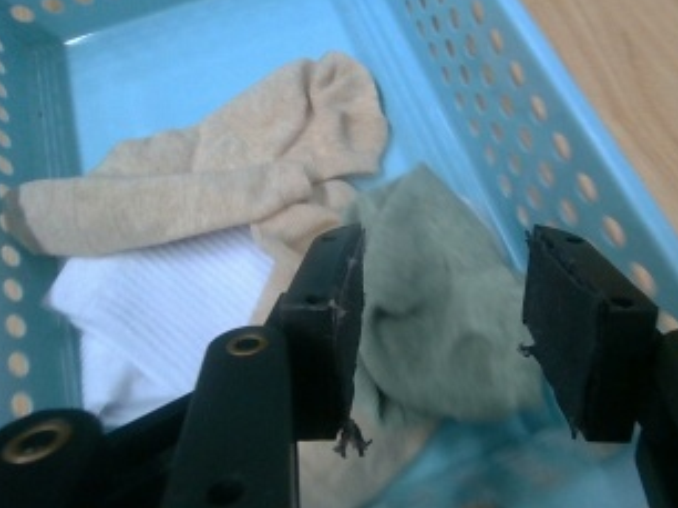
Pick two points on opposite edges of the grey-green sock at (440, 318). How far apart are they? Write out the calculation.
Actual size: about 8.3 cm
Edge pixels: (407, 173), (464, 419)
Size in the image = sqrt((464 - 407)^2 + (419 - 173)^2) = 253 px
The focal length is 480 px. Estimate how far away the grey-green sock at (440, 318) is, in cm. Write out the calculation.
Distance from the camera = focal length * actual size / size in the image = 480 * 8.3 / 253 = 15.7 cm
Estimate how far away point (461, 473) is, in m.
0.169
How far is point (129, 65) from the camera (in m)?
0.250
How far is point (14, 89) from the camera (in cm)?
23.1
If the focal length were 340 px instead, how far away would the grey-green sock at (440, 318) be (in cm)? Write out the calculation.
Distance from the camera = focal length * actual size / size in the image = 340 * 8.3 / 253 = 11.2 cm
